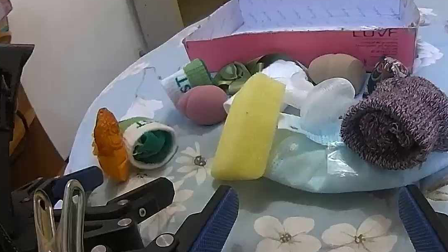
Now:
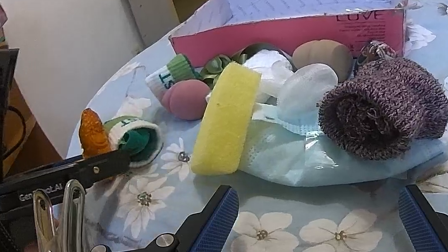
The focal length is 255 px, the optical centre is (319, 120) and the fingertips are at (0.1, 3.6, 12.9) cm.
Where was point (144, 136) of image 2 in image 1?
[160, 138]
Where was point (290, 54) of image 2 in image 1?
[307, 66]
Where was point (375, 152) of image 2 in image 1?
[394, 163]
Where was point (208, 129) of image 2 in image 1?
[233, 136]
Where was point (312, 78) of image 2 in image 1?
[334, 92]
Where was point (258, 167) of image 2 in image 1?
[282, 174]
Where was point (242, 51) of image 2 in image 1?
[258, 60]
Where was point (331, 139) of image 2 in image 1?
[351, 150]
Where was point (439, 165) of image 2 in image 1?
out of view
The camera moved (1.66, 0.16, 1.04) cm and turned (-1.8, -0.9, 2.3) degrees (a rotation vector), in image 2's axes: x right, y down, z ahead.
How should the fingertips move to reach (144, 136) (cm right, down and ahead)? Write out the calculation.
Match in image 1: (160, 138)
Lens distortion: too large to triangulate
Depth by eye ~ 18.3 cm
Right of the camera ~ -15.2 cm
Down from the camera ~ 1.3 cm
Offset = (right, down, depth) - fingertips = (-15.2, 1.3, 18.3) - (0.1, 3.6, 12.9) = (-15.3, -2.3, 5.4) cm
Between the fingers? no
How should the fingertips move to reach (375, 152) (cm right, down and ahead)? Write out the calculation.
Match in image 1: (394, 163)
Lens distortion: small
Corrected for the turn = (394, 163) rotated by (1.8, 0.9, -2.3) degrees = (400, 152)
Parallax in x = 400 - 375 = 25 px
Pixels from centre = 400 - 319 = 81 px
Depth = (focal length * move right - pixels from centre * move ahead) / parallax = (255 * 1.66 - 81 * 1.04) / 25 = (423.3 - 84.24) / 25 = 339.06 / 25 = 13.6 cm
Right of the camera = (x - centre x) * depth / focal length = (375 - 319) * 13.6 / 255 = 3.0 cm
Down from the camera = (y - centre y) * depth / focal length = (152 - 120) * 13.6 / 255 = 1.7 cm
Offset = (right, down, depth) - fingertips = (3.0, 1.7, 13.6) - (0.1, 3.6, 12.9) = (2.9, -1.9, 0.7) cm
Between the fingers? maybe
